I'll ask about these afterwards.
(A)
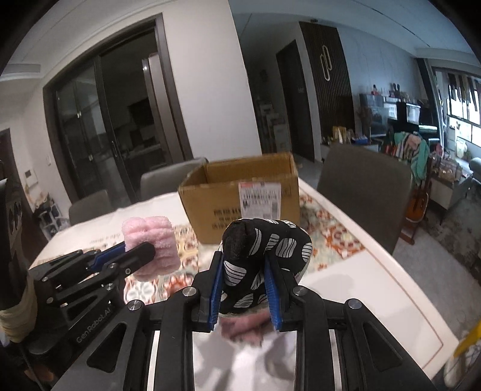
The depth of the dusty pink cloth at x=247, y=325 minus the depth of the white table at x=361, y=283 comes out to -3.9 cm.
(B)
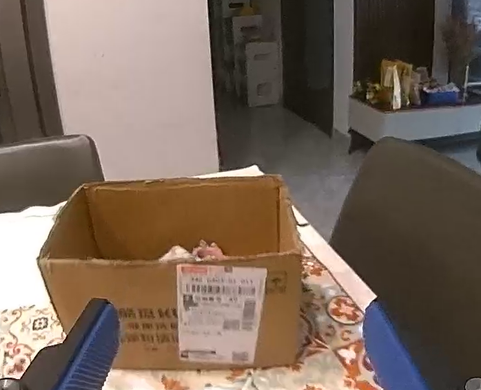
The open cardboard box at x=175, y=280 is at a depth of 33.8 cm.
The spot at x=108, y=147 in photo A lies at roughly 145.6 cm from the camera.
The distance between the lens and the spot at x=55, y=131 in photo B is 147.3 cm.
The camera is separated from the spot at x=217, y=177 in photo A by 47.2 cm.
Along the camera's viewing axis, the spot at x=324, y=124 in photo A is 222.2 cm out.
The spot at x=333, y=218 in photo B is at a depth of 205.4 cm.
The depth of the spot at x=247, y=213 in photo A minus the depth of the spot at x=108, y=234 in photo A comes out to -21.5 cm.
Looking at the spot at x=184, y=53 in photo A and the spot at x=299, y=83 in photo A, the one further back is the spot at x=299, y=83 in photo A.
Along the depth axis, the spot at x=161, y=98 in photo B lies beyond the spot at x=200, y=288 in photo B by 119.3 cm.
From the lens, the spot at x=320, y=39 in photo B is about 289.3 cm away.
